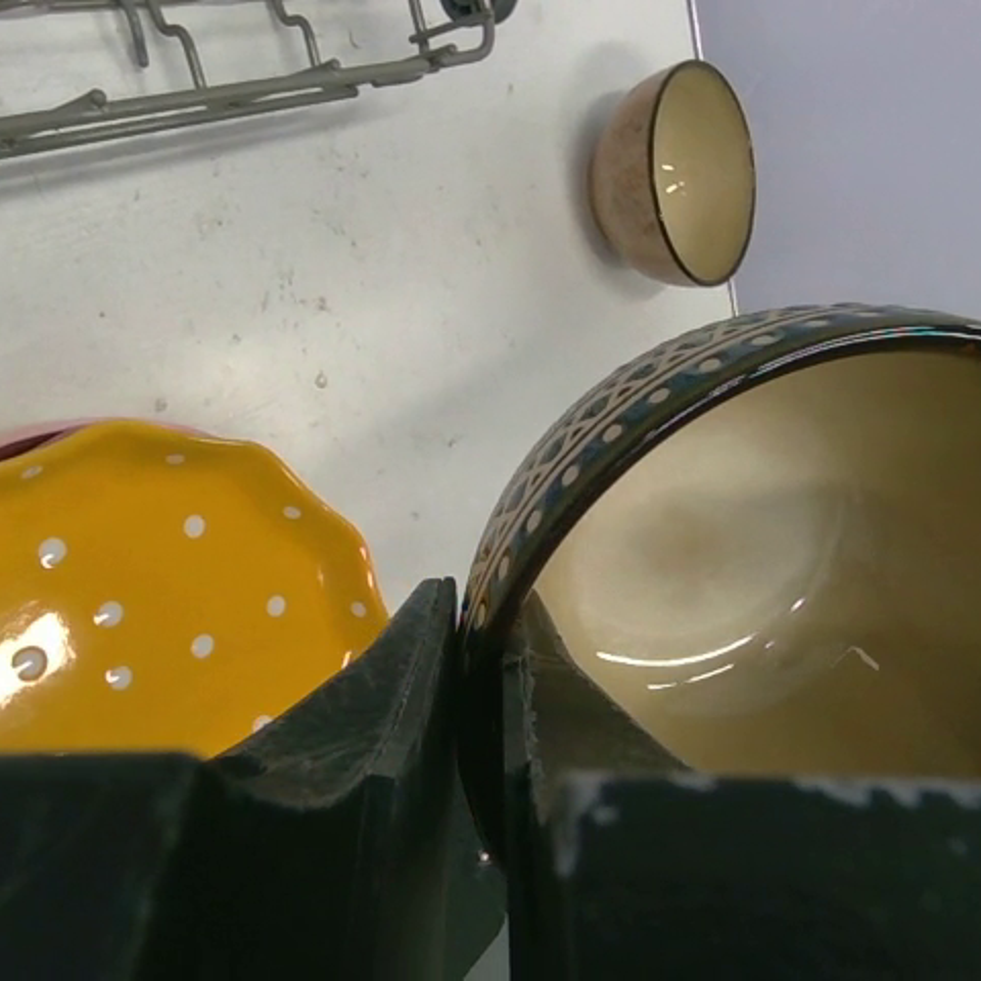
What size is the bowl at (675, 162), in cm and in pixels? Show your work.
Real size ≈ 12.0 cm
Edge pixels: (672, 66), (672, 283)
Apparent size = 283 − 66 = 217 px
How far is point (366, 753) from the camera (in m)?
0.078
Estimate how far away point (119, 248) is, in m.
0.325
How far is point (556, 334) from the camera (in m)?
0.531
